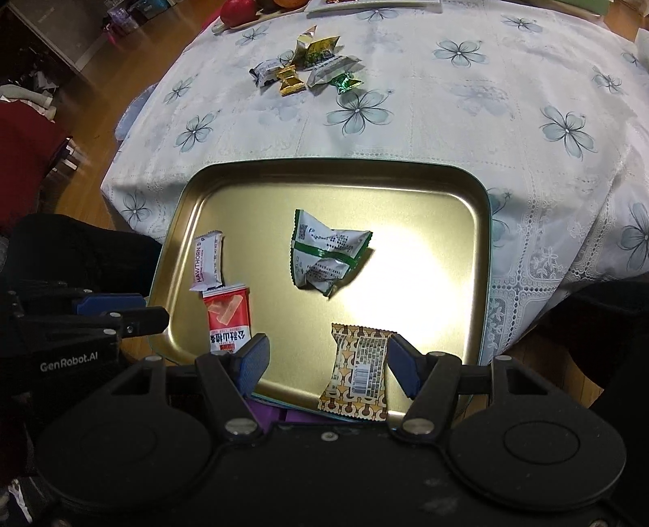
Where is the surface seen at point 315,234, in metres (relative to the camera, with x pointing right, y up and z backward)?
(-0.013, 0.025, -0.237)

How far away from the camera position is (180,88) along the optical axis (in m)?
0.461

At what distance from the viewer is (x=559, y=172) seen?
230 millimetres

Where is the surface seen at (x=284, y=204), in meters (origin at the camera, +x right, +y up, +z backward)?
(-0.048, 0.063, -0.295)

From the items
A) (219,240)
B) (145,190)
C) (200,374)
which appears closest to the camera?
(200,374)

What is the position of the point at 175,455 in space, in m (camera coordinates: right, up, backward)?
(-0.029, -0.035, -0.043)

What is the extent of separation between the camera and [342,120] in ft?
1.035

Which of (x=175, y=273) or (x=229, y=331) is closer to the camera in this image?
(x=229, y=331)

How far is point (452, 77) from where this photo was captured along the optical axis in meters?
0.298

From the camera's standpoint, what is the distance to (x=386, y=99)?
30.9 centimetres

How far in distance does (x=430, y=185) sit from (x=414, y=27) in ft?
1.024

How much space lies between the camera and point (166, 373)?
0.076 meters

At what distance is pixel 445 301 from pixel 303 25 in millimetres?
522

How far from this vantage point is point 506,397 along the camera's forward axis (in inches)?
2.38

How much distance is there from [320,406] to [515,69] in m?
0.445

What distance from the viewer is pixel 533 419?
50 mm

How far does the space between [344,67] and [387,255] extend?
264 mm

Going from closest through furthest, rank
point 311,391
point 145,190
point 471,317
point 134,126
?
point 471,317, point 311,391, point 145,190, point 134,126

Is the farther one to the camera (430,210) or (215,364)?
(430,210)

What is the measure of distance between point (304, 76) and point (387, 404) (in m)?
0.410

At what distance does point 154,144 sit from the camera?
418mm

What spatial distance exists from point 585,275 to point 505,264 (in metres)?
0.110

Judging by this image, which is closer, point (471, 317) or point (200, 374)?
point (200, 374)
